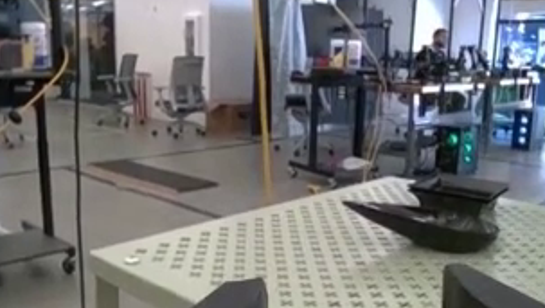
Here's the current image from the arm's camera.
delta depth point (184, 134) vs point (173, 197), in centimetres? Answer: Point (184, 134) is farther from the camera than point (173, 197) by 195cm.
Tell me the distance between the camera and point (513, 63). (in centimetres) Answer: Judging by eye, point (513, 63) is 481cm from the camera.
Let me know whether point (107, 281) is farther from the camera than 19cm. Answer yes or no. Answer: yes
